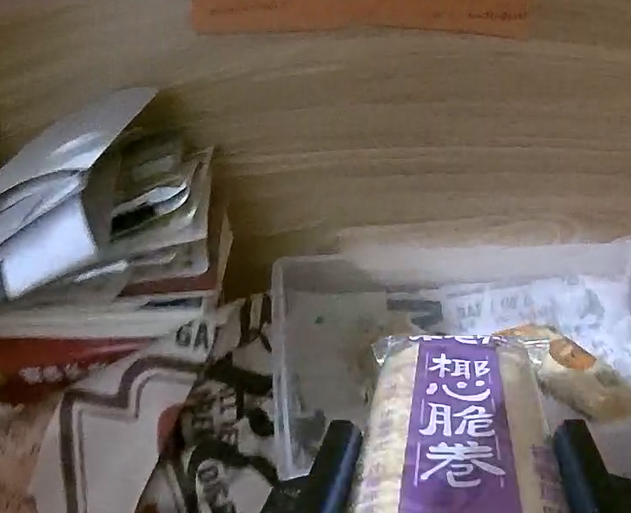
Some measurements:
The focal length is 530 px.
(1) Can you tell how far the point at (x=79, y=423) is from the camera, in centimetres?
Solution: Somewhere near 23.3 centimetres.
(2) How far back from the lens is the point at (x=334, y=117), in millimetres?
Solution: I'd say 325 millimetres.
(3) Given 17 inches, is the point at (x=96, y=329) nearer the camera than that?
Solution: Yes
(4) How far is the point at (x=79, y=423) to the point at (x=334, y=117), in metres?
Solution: About 0.227 metres, straight-line.
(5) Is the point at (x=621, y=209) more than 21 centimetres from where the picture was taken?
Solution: Yes
